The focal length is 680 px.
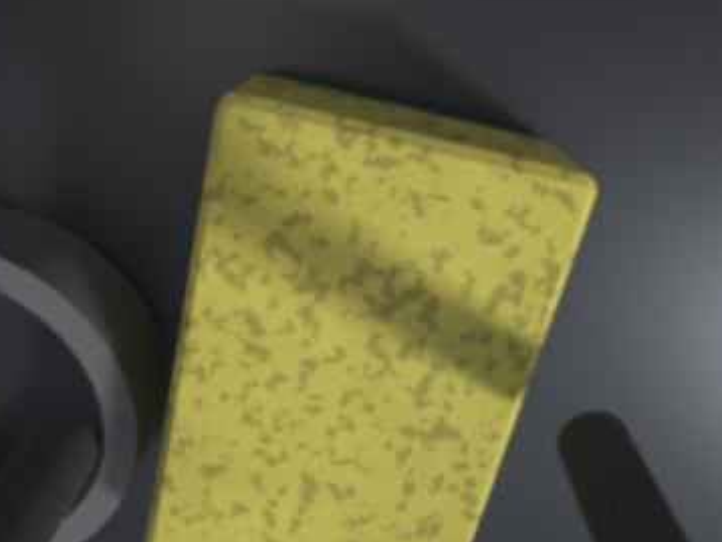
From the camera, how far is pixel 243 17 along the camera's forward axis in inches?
5.81

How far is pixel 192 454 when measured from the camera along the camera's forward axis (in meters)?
0.145

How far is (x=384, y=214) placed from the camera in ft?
0.406

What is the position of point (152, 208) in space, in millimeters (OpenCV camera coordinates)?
(-51, -16, 165)

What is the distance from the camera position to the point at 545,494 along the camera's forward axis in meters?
0.196

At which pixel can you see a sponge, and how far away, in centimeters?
[355,339], 13.4 centimeters

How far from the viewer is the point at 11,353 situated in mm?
181

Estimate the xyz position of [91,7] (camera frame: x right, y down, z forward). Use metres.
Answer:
(-0.060, -0.059, 0.147)

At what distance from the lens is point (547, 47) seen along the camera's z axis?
149mm

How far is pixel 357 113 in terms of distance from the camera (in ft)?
0.413

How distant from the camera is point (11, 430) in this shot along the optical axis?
0.191 m
